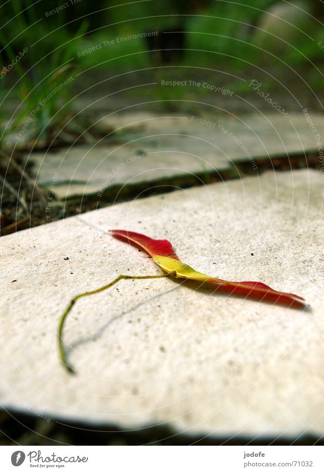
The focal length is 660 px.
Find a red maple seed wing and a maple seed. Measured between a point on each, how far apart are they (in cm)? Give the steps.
Red maple seed wing: at (146, 243), depth ~ 23.0 cm
Maple seed: at (187, 272), depth ~ 20.7 cm
Gap in the image plane ~ 1.6 cm
Depth gap = 23.0 - 20.7 = 2.3 cm
Total distance = sqrt(gap in the image plane**2 + depth gap**2) = sqrt(1.6**2 + 2.3**2) = 2.8 cm
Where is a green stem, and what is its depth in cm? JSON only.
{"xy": [83, 295], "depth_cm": 19.9}
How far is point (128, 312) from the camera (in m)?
0.20
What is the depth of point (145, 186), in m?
0.29
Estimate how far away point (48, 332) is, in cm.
18.7
